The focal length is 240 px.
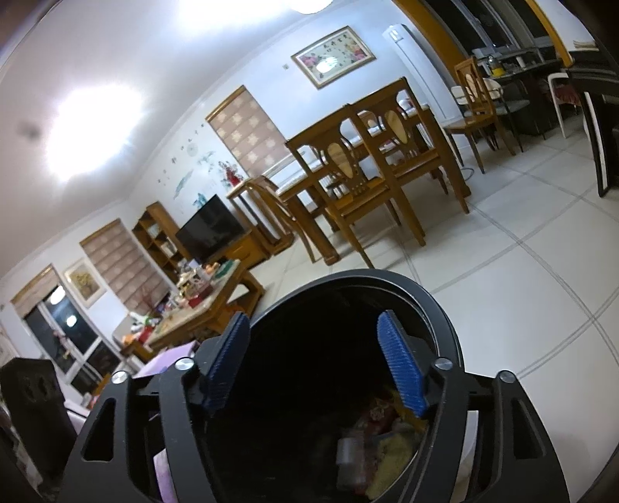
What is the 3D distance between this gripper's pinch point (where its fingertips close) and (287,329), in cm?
20.3

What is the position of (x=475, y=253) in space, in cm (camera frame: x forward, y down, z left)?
(116.7, -3.8, -96.8)

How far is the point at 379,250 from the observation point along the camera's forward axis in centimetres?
189.3

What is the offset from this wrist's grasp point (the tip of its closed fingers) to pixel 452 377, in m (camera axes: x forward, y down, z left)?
(-0.065, 0.004, -0.048)

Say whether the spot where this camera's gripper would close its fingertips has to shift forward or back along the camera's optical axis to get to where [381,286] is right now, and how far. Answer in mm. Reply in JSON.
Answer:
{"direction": "forward", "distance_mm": 112}

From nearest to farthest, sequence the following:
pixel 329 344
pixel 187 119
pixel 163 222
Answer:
1. pixel 329 344
2. pixel 187 119
3. pixel 163 222

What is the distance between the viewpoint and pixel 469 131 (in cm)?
168.7

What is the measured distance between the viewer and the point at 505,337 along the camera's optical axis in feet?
2.260

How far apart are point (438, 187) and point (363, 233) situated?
0.924 m

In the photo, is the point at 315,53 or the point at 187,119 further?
the point at 187,119

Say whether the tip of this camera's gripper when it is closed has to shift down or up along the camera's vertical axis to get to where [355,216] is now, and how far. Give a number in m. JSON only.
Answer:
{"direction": "up", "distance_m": 0.313}

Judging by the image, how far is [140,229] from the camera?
4.033 meters

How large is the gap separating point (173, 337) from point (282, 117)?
10.750ft

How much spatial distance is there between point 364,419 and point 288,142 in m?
1.316

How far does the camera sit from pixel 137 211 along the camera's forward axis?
4194 mm

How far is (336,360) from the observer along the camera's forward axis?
351 mm

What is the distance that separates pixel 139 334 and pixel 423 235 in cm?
375.9

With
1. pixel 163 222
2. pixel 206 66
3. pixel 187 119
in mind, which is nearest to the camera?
pixel 206 66

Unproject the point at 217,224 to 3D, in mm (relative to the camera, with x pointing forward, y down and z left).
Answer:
(3654, -574, 1511)

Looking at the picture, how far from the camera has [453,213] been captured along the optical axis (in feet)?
5.294

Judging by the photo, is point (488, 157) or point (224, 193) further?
point (224, 193)

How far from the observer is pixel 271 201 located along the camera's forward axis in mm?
2258

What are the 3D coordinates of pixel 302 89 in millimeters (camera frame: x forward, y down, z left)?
(2895, -2523, 120)

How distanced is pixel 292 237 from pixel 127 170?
345.4cm

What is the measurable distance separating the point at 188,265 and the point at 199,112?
2.795 meters

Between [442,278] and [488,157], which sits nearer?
[442,278]

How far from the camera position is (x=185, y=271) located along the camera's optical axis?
13.553 feet
